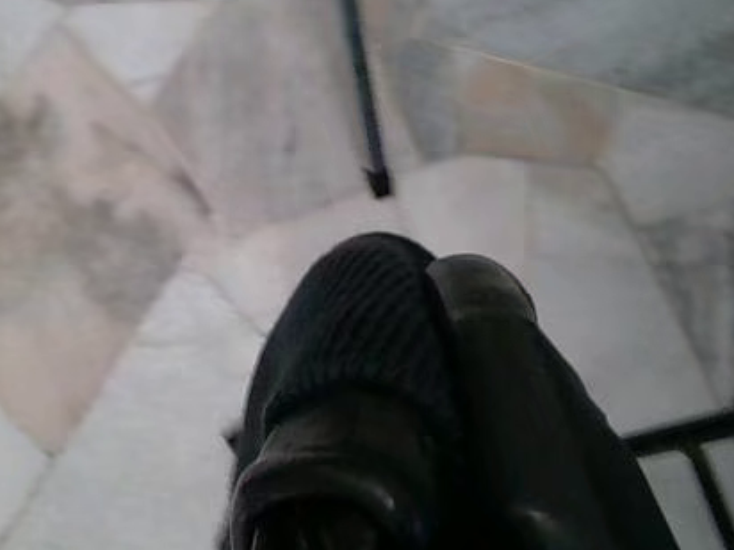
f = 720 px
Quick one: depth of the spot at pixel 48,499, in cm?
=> 65.9 cm
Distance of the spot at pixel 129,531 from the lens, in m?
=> 0.654 m
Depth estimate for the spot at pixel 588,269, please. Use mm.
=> 804 mm
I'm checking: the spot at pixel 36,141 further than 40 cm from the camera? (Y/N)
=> Y
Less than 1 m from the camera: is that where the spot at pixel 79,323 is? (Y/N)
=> Y
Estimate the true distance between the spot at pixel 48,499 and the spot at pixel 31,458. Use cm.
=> 4.3 cm
